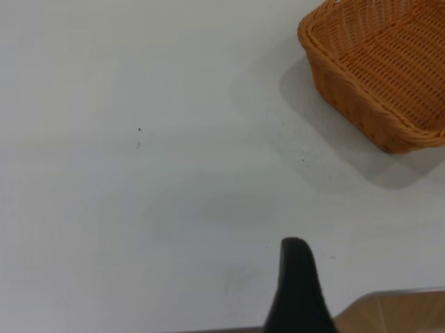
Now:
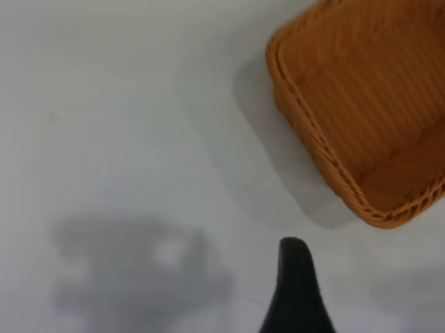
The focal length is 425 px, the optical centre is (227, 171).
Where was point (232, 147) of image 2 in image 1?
[288, 133]
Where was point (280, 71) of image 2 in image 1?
[311, 42]
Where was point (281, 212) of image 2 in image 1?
[344, 179]
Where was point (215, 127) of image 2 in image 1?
[270, 120]
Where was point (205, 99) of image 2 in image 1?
[258, 101]
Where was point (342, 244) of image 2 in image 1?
[411, 201]
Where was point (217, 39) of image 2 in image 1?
[261, 58]
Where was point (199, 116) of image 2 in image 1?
[256, 114]
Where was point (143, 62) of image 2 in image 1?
[205, 83]
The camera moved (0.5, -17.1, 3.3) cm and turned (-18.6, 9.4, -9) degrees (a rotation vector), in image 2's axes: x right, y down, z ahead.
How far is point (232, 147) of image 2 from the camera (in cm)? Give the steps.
Same point in image 1: (288, 133)
Lens distortion: small
Without the rotation = (288, 133) rotated by (18.6, -9.4, 9) degrees = (237, -8)
Shift in y = -8 - 147 = -155 px
Pixels from centre = -8 - 171 = -179 px
Depth = (focal length × move down - pixels from centre × move ahead) / shift = (425 × (-17.1) - (-179) × 3.3) / (-155) = (-7267.5 - (-590.7)) / (-155) = -6676.8 / (-155) = 43.1 cm
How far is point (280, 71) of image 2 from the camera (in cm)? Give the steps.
Same point in image 1: (311, 42)
Lens distortion: small
Without the rotation = (311, 42) rotated by (18.6, -9.4, 9) degrees = (281, -113)
Shift in y = -113 - 71 = -184 px
Pixels from centre = -113 - 171 = -284 px
Depth = (focal length × move down - pixels from centre × move ahead) / shift = (425 × (-17.1) - (-284) × 3.3) / (-184) = (-7267.5 - (-937.2)) / (-184) = -6330.3 / (-184) = 34.4 cm
